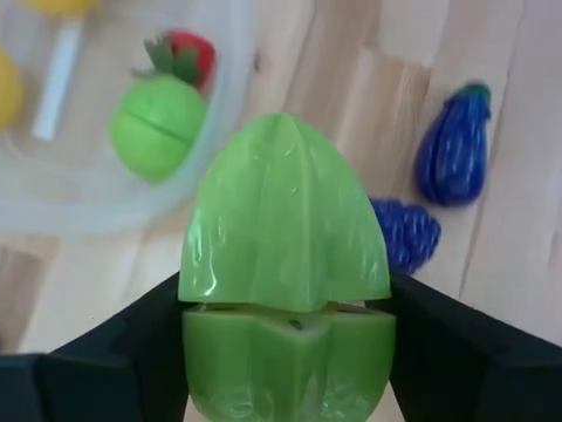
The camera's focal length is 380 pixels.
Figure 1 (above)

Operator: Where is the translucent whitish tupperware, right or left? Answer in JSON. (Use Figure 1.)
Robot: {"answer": "left"}
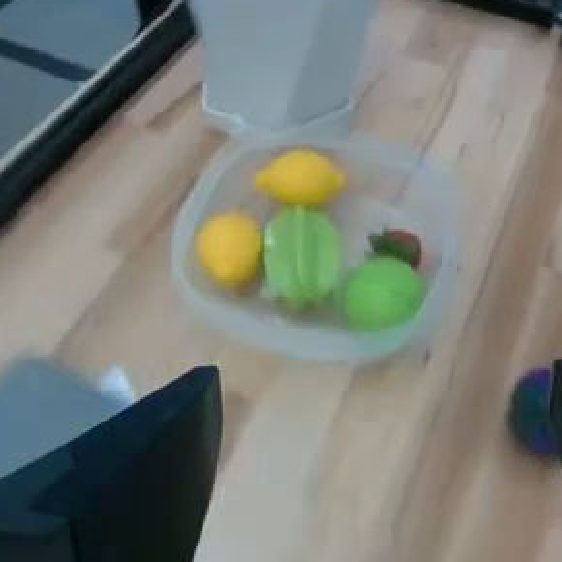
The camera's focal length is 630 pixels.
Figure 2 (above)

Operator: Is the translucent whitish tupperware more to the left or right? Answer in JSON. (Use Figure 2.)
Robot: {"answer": "right"}
